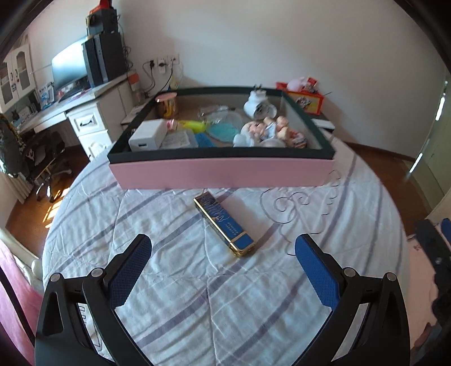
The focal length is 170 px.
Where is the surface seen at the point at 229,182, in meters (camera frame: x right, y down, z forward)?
(0.009, -0.004, 0.202)

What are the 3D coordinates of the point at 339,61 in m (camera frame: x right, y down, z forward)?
(0.949, -1.009, 0.884)

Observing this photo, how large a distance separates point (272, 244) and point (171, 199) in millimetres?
123

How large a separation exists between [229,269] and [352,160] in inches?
10.77

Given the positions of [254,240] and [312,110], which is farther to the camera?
[312,110]

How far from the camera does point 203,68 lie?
1.054m

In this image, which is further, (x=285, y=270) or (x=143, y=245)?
(x=285, y=270)

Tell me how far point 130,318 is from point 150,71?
1425 millimetres

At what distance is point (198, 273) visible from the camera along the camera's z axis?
0.462ft

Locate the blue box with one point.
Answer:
(224, 224)

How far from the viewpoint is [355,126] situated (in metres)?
1.301

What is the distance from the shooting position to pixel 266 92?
0.331m

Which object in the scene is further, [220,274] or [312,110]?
[312,110]

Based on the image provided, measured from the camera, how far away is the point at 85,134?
83.4cm

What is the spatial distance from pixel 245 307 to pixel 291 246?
7.4 centimetres

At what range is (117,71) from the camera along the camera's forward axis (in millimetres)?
843

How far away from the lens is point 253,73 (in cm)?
107.8

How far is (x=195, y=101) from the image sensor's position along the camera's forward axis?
0.344m
